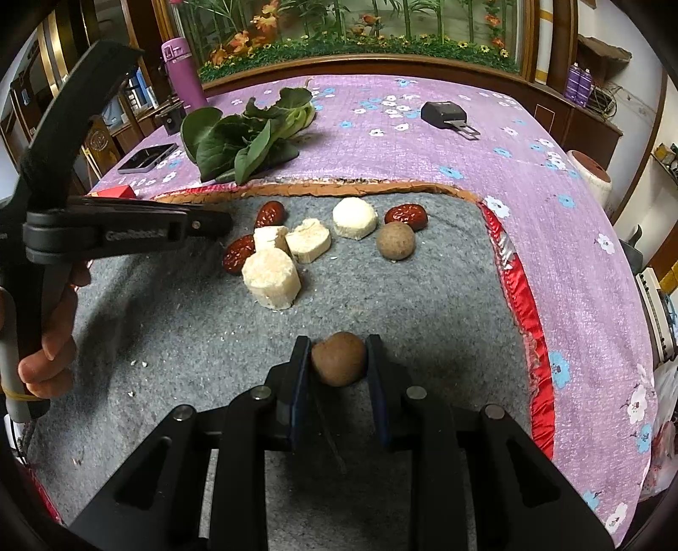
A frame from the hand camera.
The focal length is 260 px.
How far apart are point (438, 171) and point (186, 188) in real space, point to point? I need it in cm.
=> Somewhere around 25.7 cm.
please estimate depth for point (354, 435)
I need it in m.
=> I'd say 0.100 m.
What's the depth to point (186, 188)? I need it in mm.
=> Depth: 240 mm.
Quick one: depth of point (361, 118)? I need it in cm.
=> Roughly 29.2 cm.
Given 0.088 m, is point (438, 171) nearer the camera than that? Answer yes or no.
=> No.
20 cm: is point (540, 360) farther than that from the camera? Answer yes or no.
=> No.
